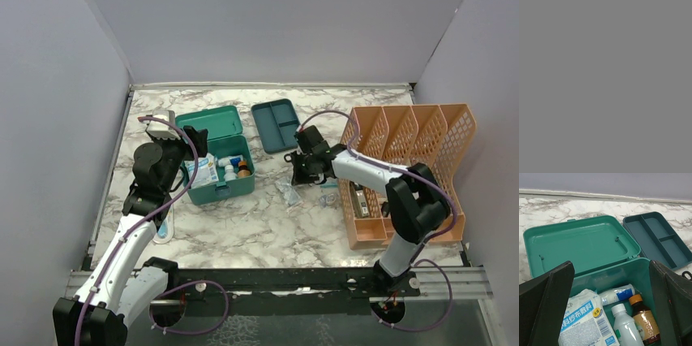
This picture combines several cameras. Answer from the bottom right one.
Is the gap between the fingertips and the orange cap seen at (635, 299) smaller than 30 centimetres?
Yes
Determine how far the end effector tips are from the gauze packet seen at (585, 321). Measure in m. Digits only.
0.194
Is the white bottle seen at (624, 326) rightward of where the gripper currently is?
Yes
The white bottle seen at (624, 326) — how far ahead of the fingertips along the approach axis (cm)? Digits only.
0.7
